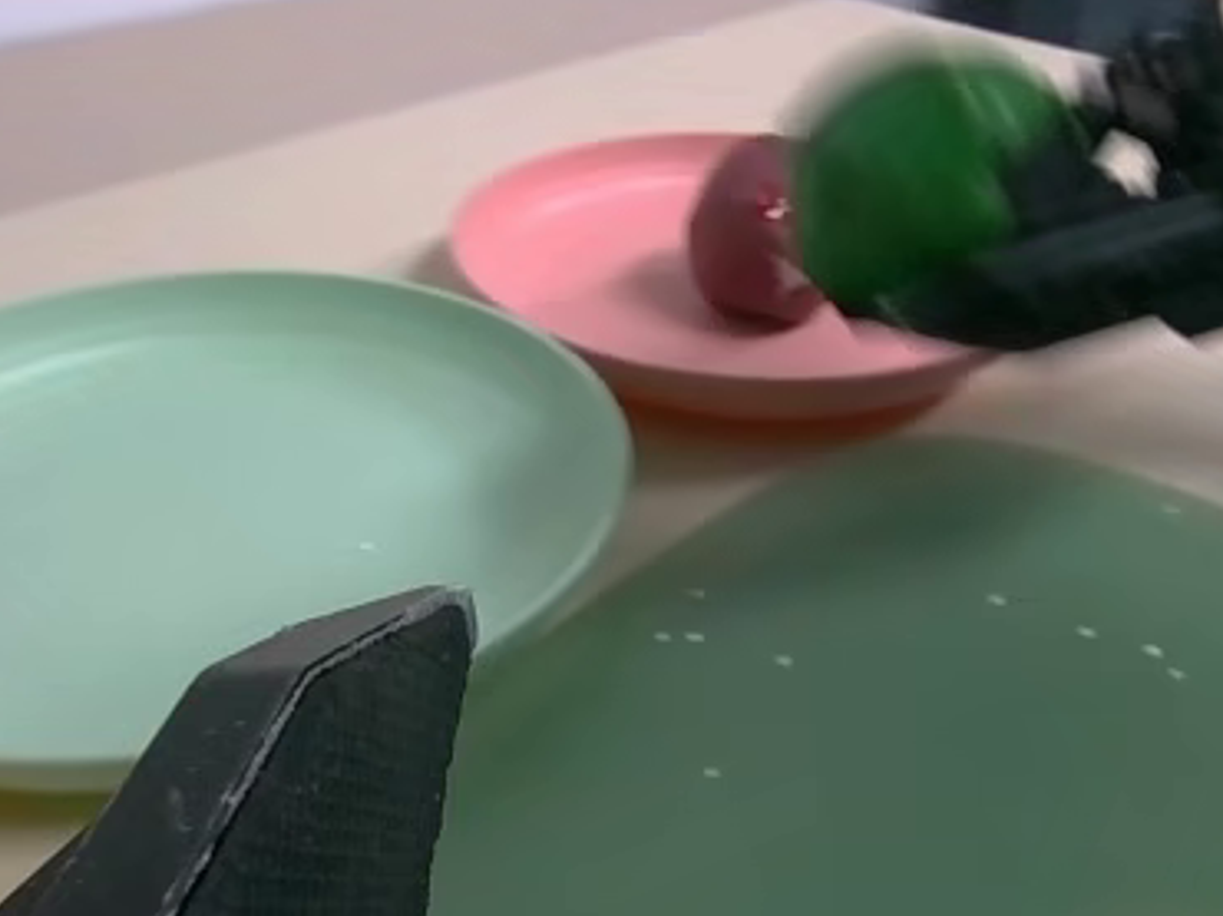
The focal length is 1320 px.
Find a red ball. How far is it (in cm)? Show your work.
Position in the image: (748, 229)
Edge pixels: (725, 149), (768, 332)
Apparent size = sqrt((768 - 725)^2 + (332 - 149)^2) = 188 px
Physical size ≈ 5.7 cm
Depth = focal length * physical size / apparent size = 1320 * 5.7 / 188 = 40.0 cm
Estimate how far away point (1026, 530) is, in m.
0.33
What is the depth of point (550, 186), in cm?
46.6
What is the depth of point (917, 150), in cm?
26.2
